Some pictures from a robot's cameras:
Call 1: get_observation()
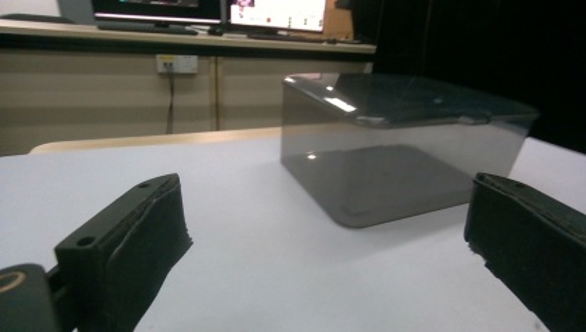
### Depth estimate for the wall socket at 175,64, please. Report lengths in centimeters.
130.2 cm

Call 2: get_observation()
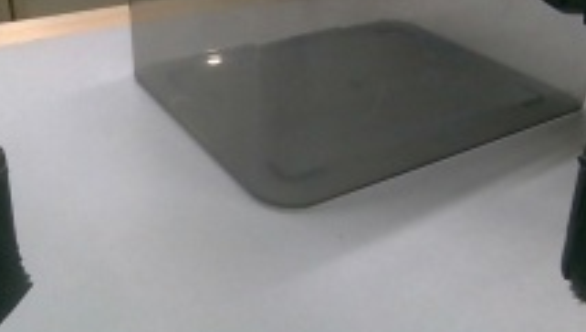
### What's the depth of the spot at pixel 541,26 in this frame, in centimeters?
28.6 cm

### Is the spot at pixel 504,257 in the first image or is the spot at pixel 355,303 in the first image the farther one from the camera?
the spot at pixel 355,303 in the first image

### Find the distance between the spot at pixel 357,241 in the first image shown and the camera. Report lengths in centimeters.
25.1 cm

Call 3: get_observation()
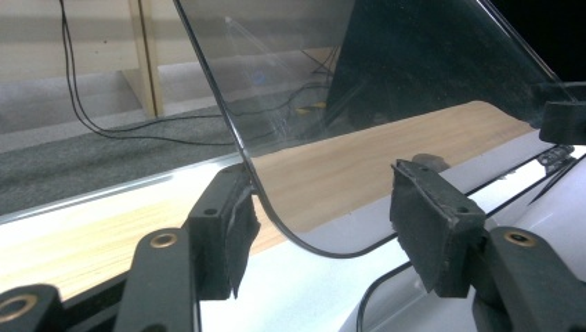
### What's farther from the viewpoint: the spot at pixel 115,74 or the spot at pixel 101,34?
the spot at pixel 115,74

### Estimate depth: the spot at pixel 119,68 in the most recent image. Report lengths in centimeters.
110.4 cm

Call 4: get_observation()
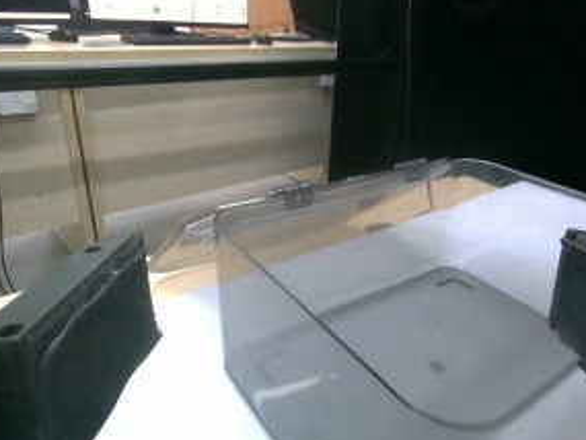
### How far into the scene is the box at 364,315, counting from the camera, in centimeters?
32.0 cm

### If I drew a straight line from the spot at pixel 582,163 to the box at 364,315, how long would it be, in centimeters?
111.7 cm

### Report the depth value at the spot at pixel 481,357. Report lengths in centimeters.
28.7 cm

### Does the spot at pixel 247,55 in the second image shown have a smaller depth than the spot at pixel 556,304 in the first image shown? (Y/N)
N

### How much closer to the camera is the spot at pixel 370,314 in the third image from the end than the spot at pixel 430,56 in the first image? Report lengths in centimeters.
117.9 cm

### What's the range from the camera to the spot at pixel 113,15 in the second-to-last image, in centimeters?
97.9 cm

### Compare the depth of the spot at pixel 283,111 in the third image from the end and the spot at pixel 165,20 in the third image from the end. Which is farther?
the spot at pixel 165,20 in the third image from the end

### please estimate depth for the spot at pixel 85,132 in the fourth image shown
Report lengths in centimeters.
129.8 cm

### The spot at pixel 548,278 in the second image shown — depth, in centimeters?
23.6 cm

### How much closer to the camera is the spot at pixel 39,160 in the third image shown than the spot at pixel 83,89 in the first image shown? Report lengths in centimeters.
16.6 cm

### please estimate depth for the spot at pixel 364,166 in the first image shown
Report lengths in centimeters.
23.8 cm

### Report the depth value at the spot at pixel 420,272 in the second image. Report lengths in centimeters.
23.1 cm

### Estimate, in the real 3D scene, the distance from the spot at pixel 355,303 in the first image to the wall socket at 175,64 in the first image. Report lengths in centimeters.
134.8 cm

